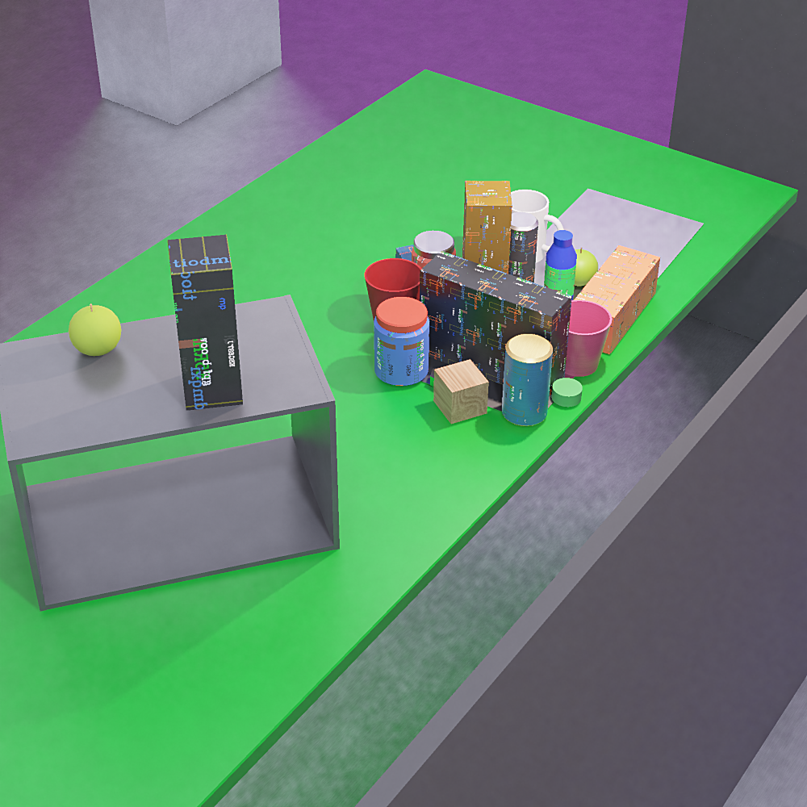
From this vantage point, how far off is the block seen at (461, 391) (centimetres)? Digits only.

210

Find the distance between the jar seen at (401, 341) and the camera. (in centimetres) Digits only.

214

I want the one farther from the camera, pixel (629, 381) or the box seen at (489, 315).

pixel (629, 381)

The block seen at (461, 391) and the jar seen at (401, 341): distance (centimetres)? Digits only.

12

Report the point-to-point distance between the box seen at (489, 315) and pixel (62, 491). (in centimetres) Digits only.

65

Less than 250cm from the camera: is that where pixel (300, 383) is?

Yes.

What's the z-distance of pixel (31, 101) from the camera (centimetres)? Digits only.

421

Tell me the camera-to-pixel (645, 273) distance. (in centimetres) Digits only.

231

